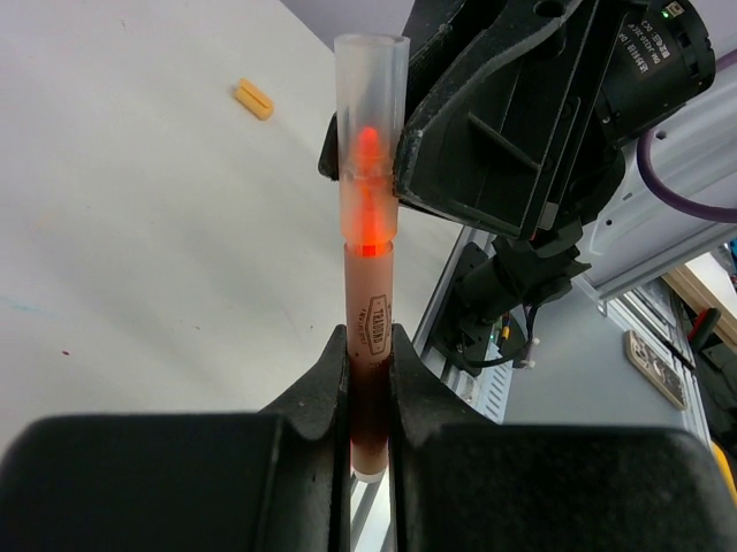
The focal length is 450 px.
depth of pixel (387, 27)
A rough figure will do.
Approx. 687 mm.
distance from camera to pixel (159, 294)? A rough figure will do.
Approx. 324 mm.
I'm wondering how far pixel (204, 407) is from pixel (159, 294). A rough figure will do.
Approx. 88 mm.
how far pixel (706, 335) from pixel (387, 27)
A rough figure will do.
Approx. 896 mm.
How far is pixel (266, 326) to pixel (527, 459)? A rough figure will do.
Approx. 347 mm.
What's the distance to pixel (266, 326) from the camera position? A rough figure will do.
Approx. 365 mm.
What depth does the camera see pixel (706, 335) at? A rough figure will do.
Approx. 953 mm.
